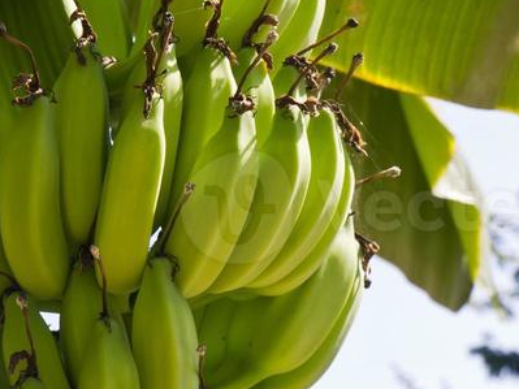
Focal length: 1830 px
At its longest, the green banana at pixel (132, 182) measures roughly 14 centimetres.
